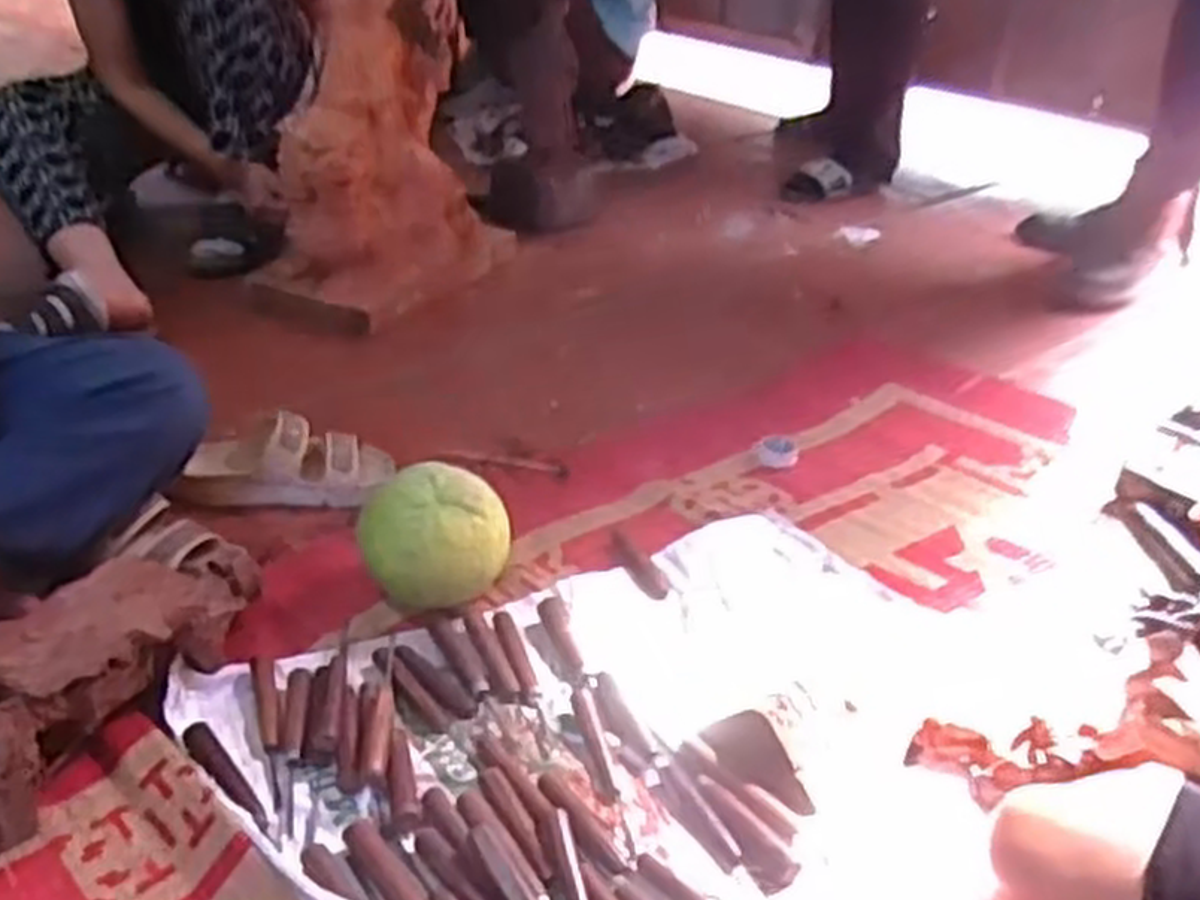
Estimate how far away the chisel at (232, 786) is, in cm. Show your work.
Edges: (188, 726), (268, 837)
Actual size ≈ 10.4 cm
Size in pixels = √((268 - 188)² + (837 - 726)²) = 137 px
Focal length ≈ 1170 px
Depth = focal length · actual size / size in pixels = 1170 · 10.4 / 137 = 88.8 cm
